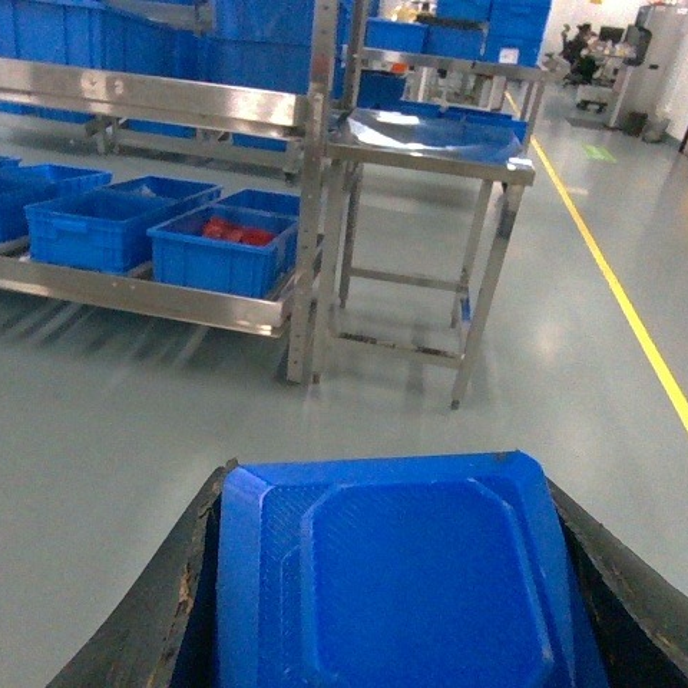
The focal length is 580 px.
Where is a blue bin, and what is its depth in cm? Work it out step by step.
Location: (194, 261)
Edges: (151, 238), (287, 259)
Span in pixels = √((287 − 151)² + (259 − 238)²) = 138 px
Physical span ≈ 39.7 cm
Depth = focal length × physical span / span in pixels = 580 × 39.7 / 138 = 166.9 cm
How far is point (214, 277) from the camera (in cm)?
163.4
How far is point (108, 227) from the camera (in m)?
1.67
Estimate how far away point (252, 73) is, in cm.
176.5
